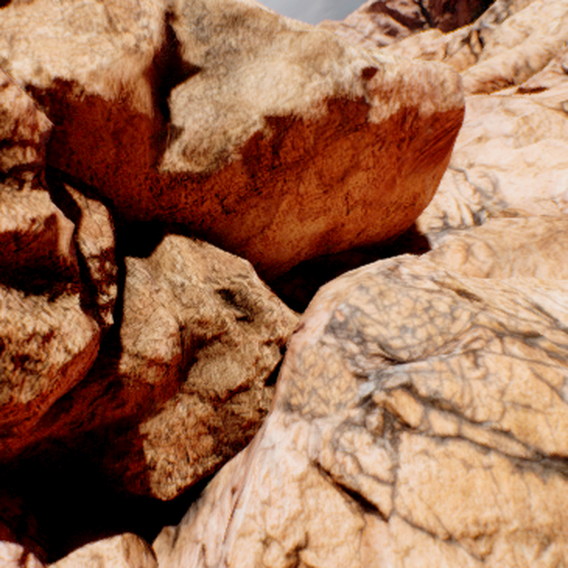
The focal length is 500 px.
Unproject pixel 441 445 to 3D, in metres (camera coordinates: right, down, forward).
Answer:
(2.32, 2.46, 8.25)

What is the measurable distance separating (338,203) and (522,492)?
6.12 metres

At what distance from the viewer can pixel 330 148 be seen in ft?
32.6

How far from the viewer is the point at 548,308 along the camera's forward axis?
38.9 feet

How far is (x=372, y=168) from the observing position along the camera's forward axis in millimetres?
10626

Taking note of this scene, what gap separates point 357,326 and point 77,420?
5.94m

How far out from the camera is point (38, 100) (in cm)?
732

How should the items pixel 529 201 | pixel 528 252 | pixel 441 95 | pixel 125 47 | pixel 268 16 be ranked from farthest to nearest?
pixel 529 201, pixel 528 252, pixel 441 95, pixel 268 16, pixel 125 47

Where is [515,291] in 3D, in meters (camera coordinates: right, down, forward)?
(5.02, 0.13, 12.10)

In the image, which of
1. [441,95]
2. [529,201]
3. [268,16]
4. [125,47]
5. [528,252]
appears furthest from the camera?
[529,201]

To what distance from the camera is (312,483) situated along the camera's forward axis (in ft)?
26.6

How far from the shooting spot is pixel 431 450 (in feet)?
26.9

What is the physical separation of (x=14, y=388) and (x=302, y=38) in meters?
7.70

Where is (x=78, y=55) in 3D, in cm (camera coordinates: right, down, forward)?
(-331, -370, 745)

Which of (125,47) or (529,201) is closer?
(125,47)

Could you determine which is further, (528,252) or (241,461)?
(528,252)

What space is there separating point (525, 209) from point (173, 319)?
11.5m

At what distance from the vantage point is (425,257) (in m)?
12.3

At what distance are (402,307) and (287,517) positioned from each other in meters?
4.38

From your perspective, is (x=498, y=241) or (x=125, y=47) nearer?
(x=125, y=47)

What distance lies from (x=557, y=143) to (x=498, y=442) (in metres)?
12.4

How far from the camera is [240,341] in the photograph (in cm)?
1017

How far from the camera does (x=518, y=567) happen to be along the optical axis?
25.3 ft
